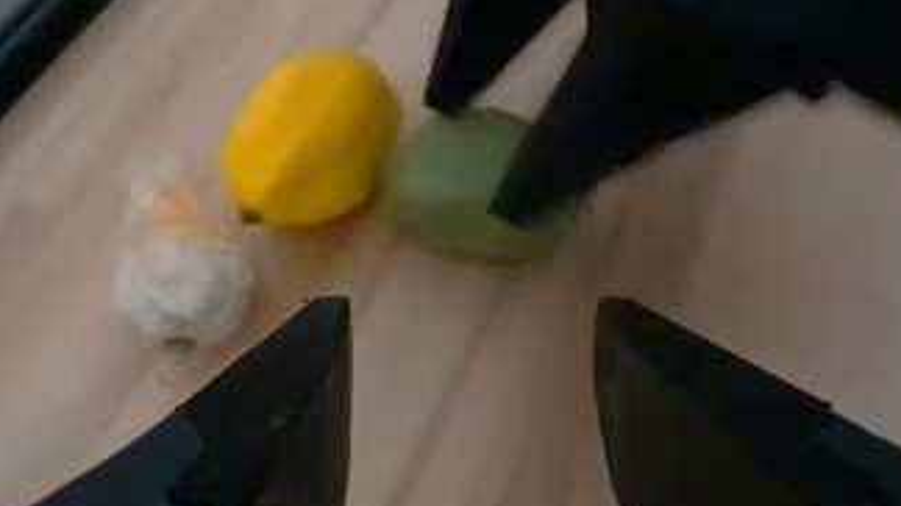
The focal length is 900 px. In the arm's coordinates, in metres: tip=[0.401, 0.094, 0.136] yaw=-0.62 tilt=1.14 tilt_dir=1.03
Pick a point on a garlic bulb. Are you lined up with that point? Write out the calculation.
Garlic bulb: at (184, 287)
Spot straight below the gripper: below the picture
Offset right in the picture ~ -0.089 m
Offset up in the picture ~ 0.096 m
Picture right, in the arm's axes = (cos(yaw), sin(yaw)) = (cos(-0.62), sin(-0.62)) = (0.814, -0.581)
Picture up, in the arm's axes = (-sin(yaw), cos(yaw)) = (0.581, 0.814)
Move = offset right * picture right + offset up * picture up = -0.089 * (0.814, -0.581) + 0.096 * (0.581, 0.814) = (-0.017, 0.130) m
New position = tip + move = (0.401, 0.094) + (-0.017, 0.130) = (0.384, 0.224) m
Length of the move = sqrt((-0.017)**2 + 0.130**2) = 0.131 m
Lined up (within 0.02 m)? 0.131 >= 0.02, so no
